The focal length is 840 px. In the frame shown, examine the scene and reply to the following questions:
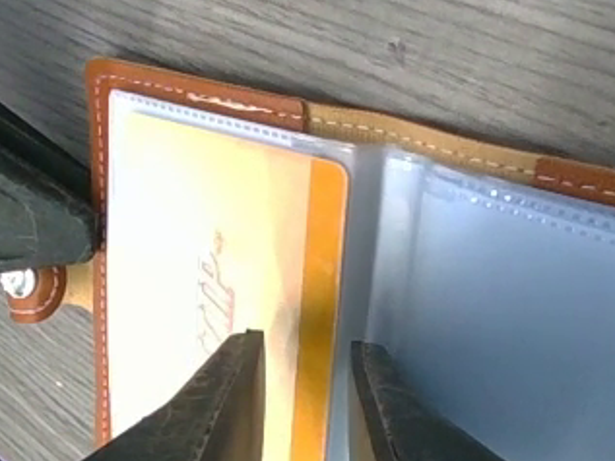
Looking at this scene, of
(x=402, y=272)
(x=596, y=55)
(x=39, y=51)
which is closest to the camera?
(x=596, y=55)

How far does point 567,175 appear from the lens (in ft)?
0.404

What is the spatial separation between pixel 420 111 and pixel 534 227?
1.10 inches

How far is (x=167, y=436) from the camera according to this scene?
0.317 feet

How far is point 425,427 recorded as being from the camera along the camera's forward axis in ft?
0.327

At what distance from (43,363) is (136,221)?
3.09 inches

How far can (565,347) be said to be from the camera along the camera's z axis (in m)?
0.125

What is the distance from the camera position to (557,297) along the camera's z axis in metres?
0.124

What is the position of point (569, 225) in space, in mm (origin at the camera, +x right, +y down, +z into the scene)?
(38, -1, 122)

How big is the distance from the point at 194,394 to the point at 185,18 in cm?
8.4

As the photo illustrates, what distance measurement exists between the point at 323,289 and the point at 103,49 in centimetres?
7.6

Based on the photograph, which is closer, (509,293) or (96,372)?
(509,293)

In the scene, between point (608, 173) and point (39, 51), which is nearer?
point (608, 173)

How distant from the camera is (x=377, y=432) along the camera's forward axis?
10.0cm

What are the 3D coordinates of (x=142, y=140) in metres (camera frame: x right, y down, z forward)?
(-0.033, -0.018, 0.170)

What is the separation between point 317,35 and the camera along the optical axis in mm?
148

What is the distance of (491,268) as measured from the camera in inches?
5.15

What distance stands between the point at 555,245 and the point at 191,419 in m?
0.059

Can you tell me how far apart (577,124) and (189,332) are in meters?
0.090

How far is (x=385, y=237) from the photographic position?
0.144 metres

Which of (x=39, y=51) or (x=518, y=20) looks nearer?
(x=518, y=20)

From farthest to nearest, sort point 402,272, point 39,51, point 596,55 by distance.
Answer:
1. point 39,51
2. point 402,272
3. point 596,55

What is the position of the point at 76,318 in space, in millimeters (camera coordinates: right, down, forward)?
(-60, 23, 217)
